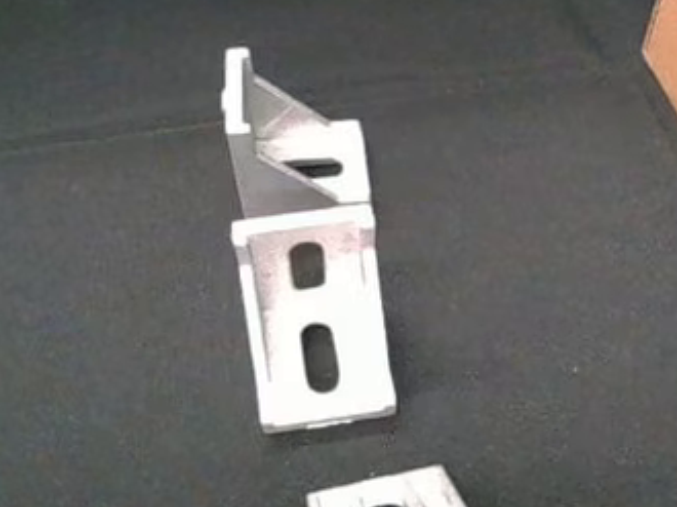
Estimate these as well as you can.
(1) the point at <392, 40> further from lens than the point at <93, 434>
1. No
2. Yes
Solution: 2
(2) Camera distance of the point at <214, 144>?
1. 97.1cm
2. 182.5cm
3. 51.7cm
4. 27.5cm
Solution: 4
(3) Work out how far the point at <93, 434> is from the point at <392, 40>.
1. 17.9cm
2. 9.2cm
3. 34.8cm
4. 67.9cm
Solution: 1
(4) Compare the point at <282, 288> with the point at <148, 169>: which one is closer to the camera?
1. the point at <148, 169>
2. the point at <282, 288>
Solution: 2
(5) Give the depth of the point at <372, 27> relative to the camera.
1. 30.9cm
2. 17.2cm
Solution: 1
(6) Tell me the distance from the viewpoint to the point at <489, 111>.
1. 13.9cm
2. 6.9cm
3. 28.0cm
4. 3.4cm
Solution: 3
